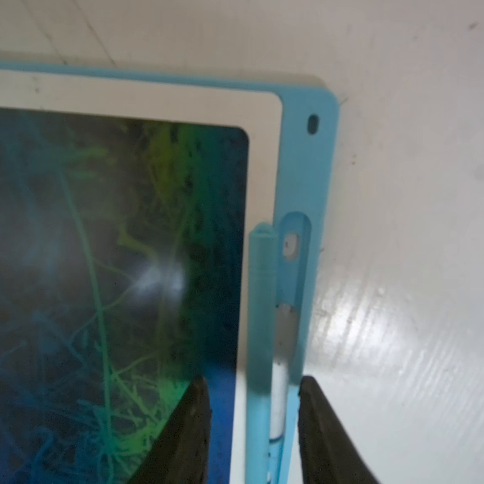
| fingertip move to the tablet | Left 5.8 cm / up 5.8 cm / forward 1.7 cm |
